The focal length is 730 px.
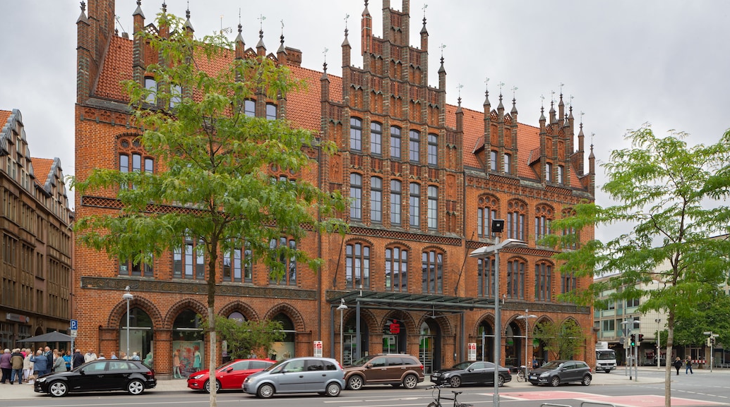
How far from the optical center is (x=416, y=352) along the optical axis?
43.1m

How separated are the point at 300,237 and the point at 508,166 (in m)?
35.6

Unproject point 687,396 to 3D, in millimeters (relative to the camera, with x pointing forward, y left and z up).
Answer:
(30686, -13478, -8090)

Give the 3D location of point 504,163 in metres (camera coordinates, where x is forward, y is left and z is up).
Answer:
(48.84, -9.28, 2.63)

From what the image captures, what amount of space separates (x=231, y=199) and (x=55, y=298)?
55.2 metres

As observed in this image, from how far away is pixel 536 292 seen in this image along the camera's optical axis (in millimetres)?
49642

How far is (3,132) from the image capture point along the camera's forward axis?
47.0 m

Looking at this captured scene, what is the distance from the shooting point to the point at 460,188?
46088mm

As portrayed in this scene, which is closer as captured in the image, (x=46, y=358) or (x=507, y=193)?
(x=46, y=358)

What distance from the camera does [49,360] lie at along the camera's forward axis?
3364 cm

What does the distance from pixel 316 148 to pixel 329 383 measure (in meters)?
16.9

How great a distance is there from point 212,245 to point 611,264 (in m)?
10.3

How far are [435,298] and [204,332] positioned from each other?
43.6ft

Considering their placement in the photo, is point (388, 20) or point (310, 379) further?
point (388, 20)

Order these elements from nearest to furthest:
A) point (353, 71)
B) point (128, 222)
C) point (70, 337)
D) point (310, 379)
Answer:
1. point (128, 222)
2. point (310, 379)
3. point (70, 337)
4. point (353, 71)

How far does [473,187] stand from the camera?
4662cm

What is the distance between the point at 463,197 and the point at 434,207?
226cm

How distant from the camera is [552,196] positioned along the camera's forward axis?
50894 millimetres

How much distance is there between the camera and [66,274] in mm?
70462

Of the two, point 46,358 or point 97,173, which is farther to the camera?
point 46,358

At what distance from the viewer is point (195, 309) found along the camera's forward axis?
36.3m

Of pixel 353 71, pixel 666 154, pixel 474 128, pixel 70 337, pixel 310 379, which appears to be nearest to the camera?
pixel 666 154

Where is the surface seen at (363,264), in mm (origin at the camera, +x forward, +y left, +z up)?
(41811, 60, -3458)
